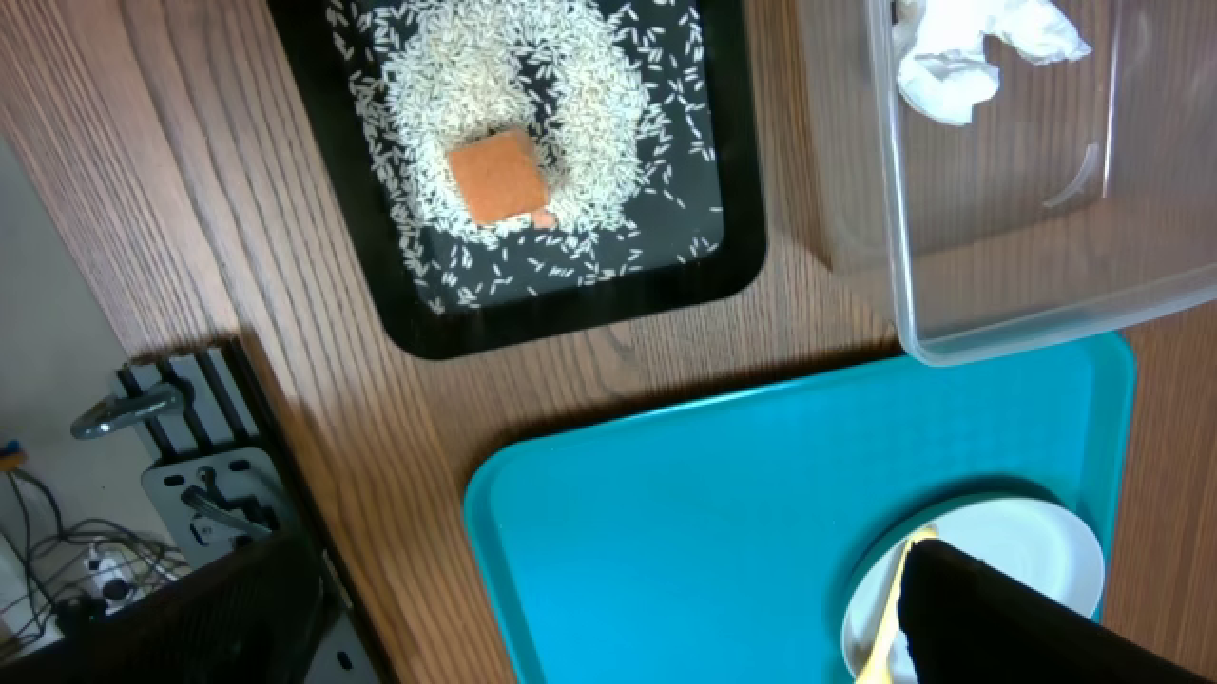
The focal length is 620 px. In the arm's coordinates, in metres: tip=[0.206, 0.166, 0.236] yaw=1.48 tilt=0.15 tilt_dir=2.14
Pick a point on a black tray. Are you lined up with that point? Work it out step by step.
Black tray: pixel (459, 333)
Where the gripper would land: (555, 243)
Offset right in the image ≈ -0.052 m
Offset up in the image ≈ -0.046 m
Image right, in the arm's axes = (cos(yaw), sin(yaw)) = (cos(1.48), sin(1.48)) = (0.091, 0.996)
Image up, in the arm's axes = (-sin(yaw), cos(yaw)) = (-0.996, 0.091)
Move = offset right × image right + offset up × image up = -0.052 × (0.091, 0.996) + (-0.046) × (-0.996, 0.091) = (0.041, -0.056) m
Goal = tip + move = (0.206, 0.166) + (0.041, -0.056) = (0.247, 0.110) m
Length of the move = √(0.041² + (-0.056)²) = 0.069 m
Lined up (within 0.02 m)? 0.069 ≥ 0.02, so no
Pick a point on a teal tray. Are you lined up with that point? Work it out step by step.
Teal tray: pixel (677, 523)
Where the gripper would land: (555, 243)
Offset right in the image ≈ 0.074 m
Offset up in the image ≈ -0.181 m
Image right, in the arm's axes = (cos(yaw), sin(yaw)) = (cos(1.48), sin(1.48)) = (0.091, 0.996)
Image up, in the arm's axes = (-sin(yaw), cos(yaw)) = (-0.996, 0.091)
Move = offset right × image right + offset up × image up = 0.074 × (0.091, 0.996) + (-0.181) × (-0.996, 0.091) = (0.187, 0.057) m
Goal = tip + move = (0.206, 0.166) + (0.187, 0.057) = (0.393, 0.223) m
Length of the move = √(0.187² + 0.057²) = 0.195 m
Lined up (within 0.02 m)? 0.195 ≥ 0.02, so no
